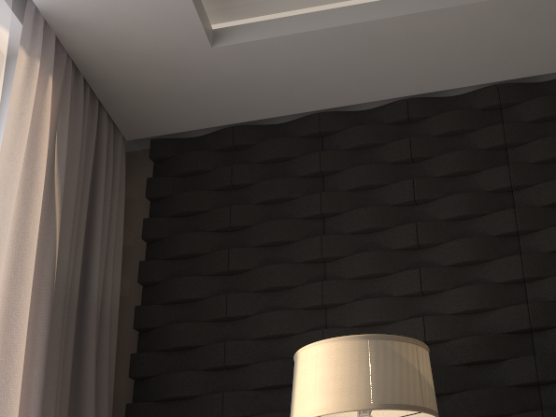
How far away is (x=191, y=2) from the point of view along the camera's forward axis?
305 cm

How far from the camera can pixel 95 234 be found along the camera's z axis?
11.3 feet

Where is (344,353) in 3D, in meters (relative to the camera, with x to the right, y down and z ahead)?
(0.20, 0.43, 2.44)

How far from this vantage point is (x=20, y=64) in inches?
118

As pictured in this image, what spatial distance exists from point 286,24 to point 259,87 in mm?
381

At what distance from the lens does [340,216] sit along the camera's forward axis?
345cm

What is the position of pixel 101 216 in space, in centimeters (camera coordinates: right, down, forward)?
(-69, 3, 348)

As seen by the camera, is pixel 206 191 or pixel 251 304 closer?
pixel 251 304

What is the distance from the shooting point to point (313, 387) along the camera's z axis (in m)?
2.45

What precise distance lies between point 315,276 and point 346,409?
107 centimetres

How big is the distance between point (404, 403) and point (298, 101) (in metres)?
1.64

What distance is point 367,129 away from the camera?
11.6 ft

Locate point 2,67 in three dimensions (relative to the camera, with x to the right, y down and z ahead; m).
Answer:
(-0.89, -0.47, 2.91)

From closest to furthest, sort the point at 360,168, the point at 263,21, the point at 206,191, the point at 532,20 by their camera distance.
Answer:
the point at 532,20 → the point at 263,21 → the point at 360,168 → the point at 206,191

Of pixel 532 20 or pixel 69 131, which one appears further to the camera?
pixel 69 131

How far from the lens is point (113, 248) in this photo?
362cm

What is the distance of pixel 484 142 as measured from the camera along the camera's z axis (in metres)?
3.36

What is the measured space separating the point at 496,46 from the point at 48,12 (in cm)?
169

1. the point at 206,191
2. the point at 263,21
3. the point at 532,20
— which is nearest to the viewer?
the point at 532,20

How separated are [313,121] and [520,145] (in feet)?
3.02

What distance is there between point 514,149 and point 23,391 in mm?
2012

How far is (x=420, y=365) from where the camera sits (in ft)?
8.14
